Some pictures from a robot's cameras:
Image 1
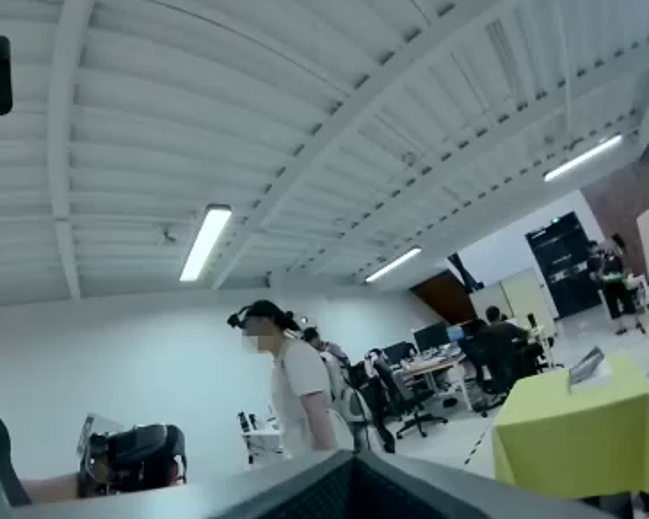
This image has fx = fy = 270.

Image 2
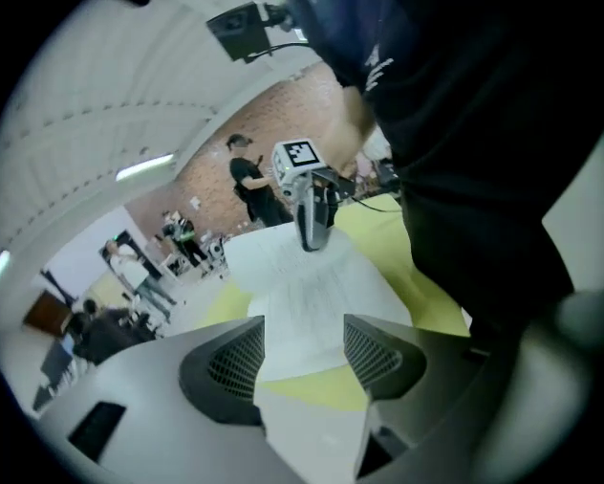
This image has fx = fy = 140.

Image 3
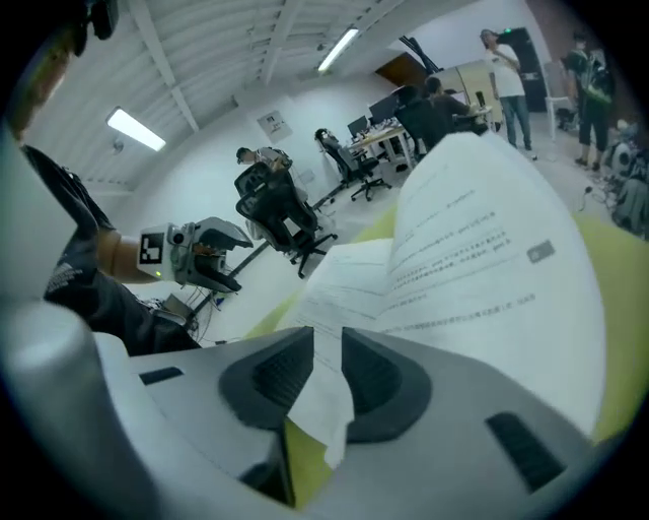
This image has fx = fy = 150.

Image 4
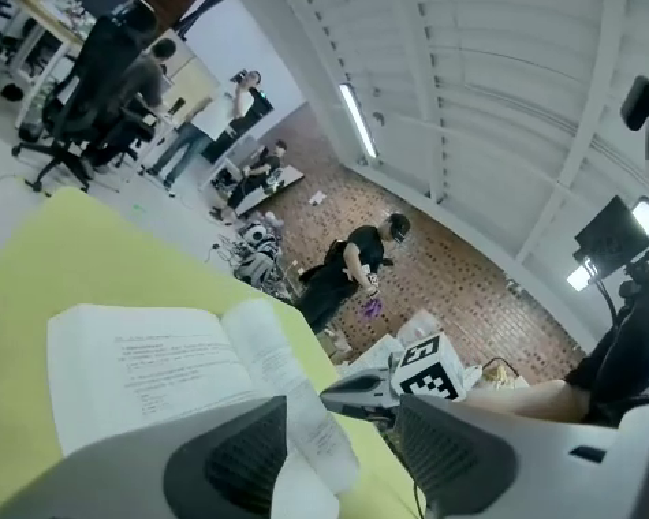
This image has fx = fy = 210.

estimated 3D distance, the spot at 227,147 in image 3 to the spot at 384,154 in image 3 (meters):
3.83
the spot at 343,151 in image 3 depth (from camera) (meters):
1.93
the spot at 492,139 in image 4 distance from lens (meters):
1.58
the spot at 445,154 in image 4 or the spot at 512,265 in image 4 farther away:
spot at 445,154 in image 4
